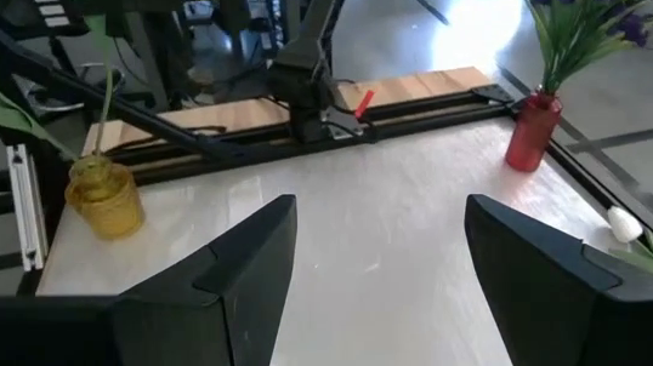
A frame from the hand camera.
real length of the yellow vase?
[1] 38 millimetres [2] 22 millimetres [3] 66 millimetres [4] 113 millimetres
4
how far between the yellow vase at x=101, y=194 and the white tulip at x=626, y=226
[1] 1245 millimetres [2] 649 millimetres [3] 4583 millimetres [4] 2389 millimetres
2
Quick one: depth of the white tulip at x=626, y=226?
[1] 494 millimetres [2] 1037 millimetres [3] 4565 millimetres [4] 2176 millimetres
1
